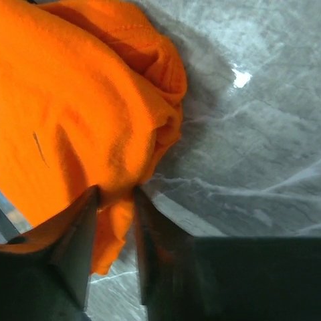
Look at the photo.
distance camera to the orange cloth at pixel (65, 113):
5.4 in
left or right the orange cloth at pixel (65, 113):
left
